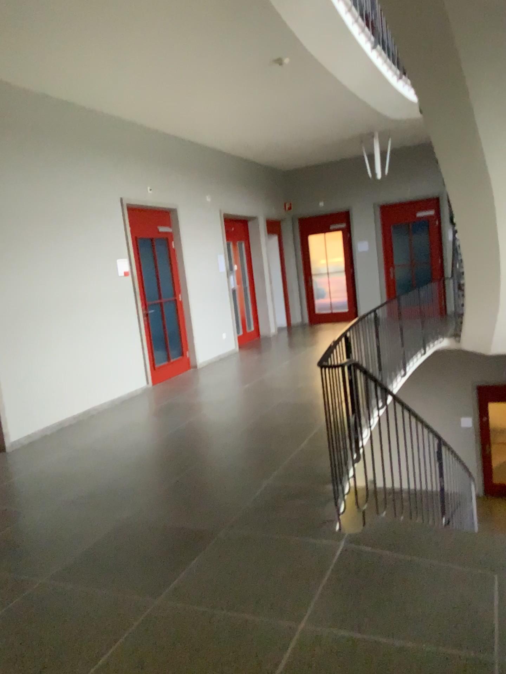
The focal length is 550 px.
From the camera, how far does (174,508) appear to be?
11.4ft

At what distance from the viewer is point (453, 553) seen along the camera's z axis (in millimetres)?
2609

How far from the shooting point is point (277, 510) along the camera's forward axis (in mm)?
3289

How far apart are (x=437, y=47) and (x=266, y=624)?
336cm

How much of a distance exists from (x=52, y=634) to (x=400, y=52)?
148 inches

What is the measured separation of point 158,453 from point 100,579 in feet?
6.17

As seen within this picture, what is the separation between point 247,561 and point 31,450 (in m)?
2.99

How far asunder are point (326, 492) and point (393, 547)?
31.5 inches

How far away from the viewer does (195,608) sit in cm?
238

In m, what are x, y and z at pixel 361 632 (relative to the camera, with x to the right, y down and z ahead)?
(0.42, 1.16, 2.12)

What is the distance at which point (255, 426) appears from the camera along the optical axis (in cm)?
499

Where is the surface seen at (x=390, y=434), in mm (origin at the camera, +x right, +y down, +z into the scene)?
(887, 673, 3557)

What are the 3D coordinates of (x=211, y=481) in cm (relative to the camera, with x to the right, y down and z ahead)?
(-28, 105, 384)

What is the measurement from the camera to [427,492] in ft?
13.4

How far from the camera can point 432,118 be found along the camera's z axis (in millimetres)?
4090

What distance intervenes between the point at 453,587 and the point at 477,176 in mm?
3161

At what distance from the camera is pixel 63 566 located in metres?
2.87

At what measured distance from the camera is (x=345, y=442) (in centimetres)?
361
